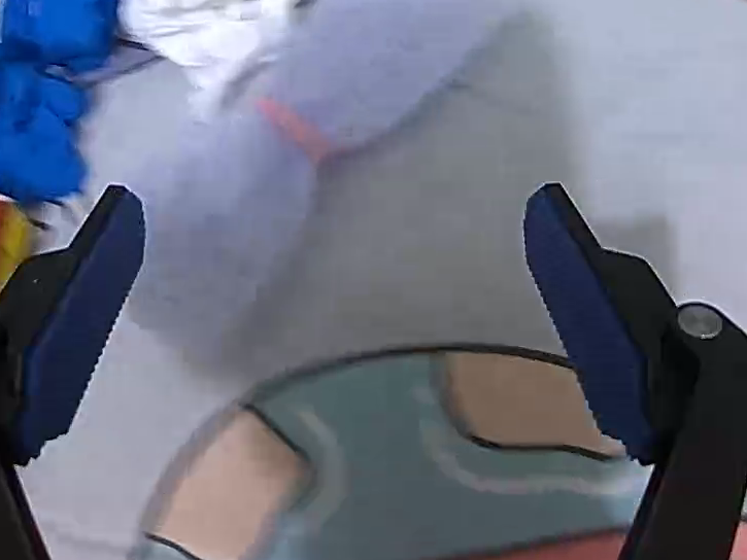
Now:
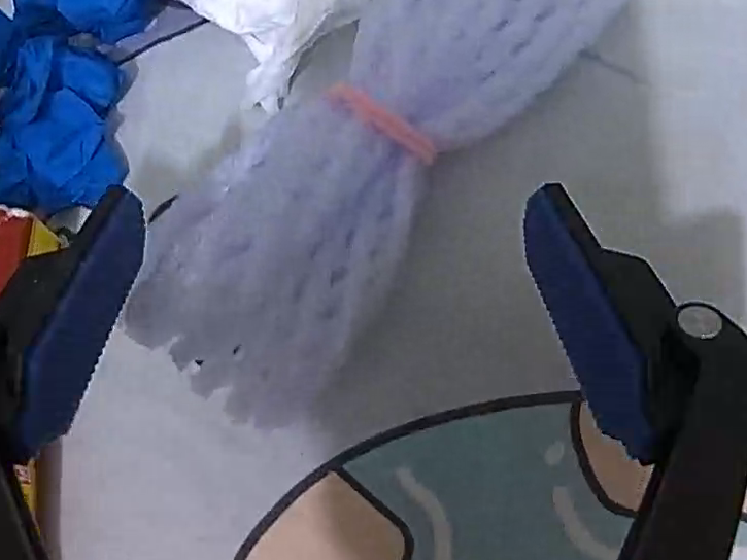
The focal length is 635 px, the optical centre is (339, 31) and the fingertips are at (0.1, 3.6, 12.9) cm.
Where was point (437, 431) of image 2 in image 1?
[332, 376]
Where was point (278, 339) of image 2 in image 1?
[201, 305]
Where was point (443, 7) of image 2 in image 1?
[348, 48]
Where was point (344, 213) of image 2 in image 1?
[258, 206]
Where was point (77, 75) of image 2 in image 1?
[51, 96]
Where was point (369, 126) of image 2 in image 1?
[283, 137]
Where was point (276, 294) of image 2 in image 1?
[202, 272]
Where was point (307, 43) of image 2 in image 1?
[238, 75]
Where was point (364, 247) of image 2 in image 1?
[272, 231]
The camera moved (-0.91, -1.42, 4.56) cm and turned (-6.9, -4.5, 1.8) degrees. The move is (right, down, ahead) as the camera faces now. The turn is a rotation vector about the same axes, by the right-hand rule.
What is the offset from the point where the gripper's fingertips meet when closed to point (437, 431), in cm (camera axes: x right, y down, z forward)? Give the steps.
Match in image 1: (332, 376)
Lens distortion: too large to triangulate
Depth ≈ 11.9 cm
Right of the camera ≈ 2.2 cm
Down from the camera ≈ 8.9 cm
Offset = (right, down, depth) − fingertips = (2.2, 8.9, 11.9) − (0.1, 3.6, 12.9) = (2.1, 5.3, -1.0) cm
Would closing now pinch that exact spot? no
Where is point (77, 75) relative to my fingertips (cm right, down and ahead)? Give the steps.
Match in image 1: (51, 96)
Lens distortion: too large to triangulate
Depth ≈ 19.1 cm
Right of the camera ≈ -8.4 cm
Down from the camera ≈ 1.4 cm
Offset = (right, down, depth) − fingertips = (-8.4, 1.4, 19.1) − (0.1, 3.6, 12.9) = (-8.5, -2.2, 6.2) cm
Would closing now pinch that exact spot? no
